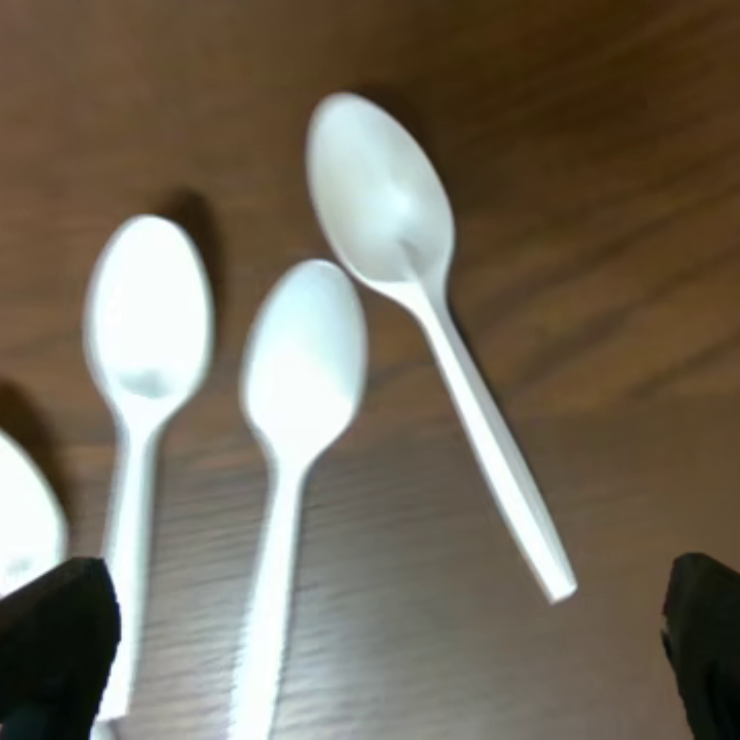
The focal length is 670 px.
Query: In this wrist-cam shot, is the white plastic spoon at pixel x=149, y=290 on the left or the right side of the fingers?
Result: Looks like left.
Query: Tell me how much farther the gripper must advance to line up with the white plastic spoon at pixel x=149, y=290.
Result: Estimated 12.8 centimeters.
